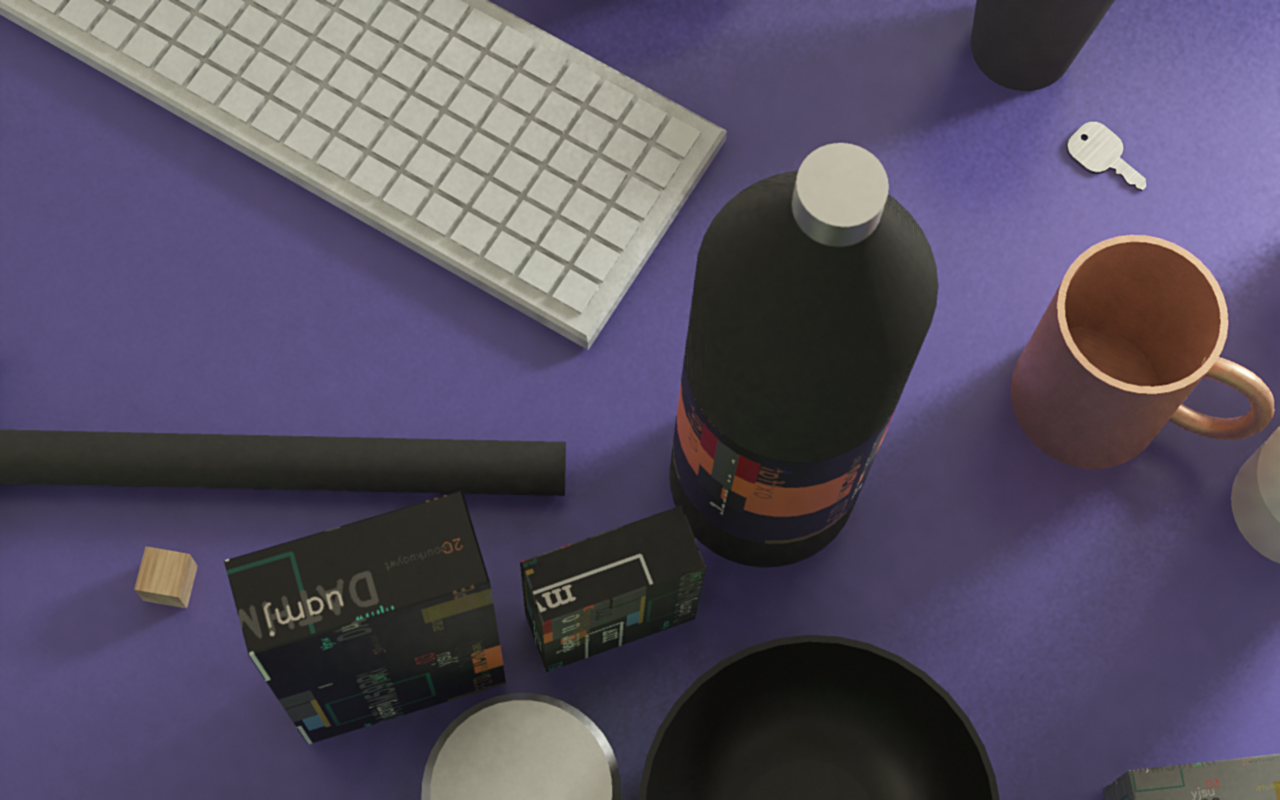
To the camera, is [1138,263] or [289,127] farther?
[289,127]

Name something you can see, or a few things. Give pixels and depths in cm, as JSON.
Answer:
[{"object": "key", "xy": [1102, 153], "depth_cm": 103.0}, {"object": "mug", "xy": [1133, 339], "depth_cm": 99.0}]

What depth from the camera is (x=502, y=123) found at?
1.011 m

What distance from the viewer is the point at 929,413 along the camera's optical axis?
98.4 centimetres

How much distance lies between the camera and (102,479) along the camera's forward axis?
37.15 inches

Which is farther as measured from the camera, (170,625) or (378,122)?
(378,122)

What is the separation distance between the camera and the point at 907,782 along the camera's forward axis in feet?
3.000

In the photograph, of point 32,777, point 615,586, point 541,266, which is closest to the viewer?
point 615,586

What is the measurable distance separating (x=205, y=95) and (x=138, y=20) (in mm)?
55

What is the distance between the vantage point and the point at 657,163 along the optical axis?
1.006 meters

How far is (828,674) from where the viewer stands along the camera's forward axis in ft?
2.989

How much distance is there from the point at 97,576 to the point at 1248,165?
58.8cm

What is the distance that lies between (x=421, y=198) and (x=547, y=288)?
0.076 metres

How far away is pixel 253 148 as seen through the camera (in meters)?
1.007

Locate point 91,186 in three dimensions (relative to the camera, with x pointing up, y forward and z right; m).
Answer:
(0.104, 1.013, -0.266)

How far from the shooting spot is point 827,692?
3.008ft

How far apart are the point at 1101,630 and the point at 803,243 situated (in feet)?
1.108

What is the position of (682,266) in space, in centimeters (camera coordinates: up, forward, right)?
(6.4, 100.7, 2.0)
